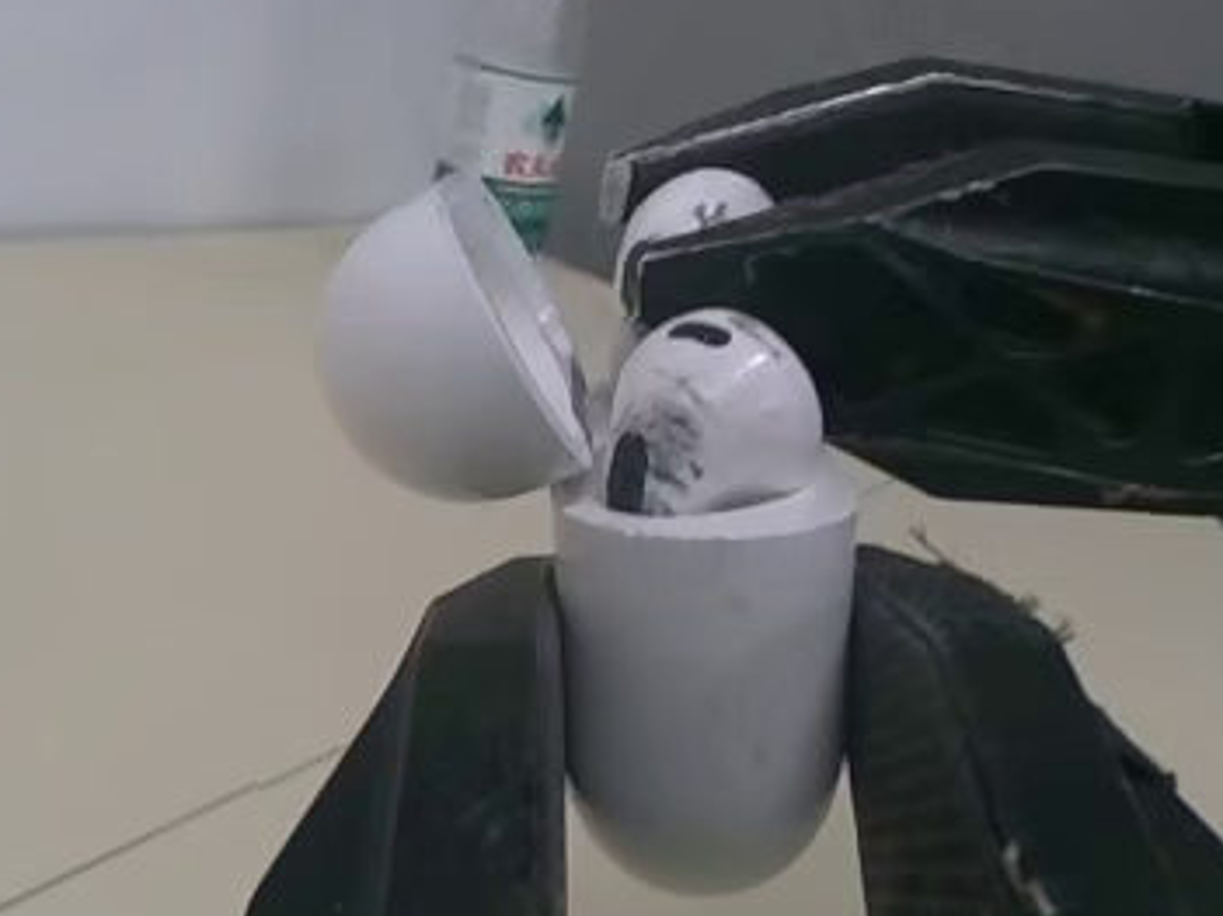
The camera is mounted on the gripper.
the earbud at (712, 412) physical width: 1.3 centimeters
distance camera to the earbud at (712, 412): 8.3 centimeters
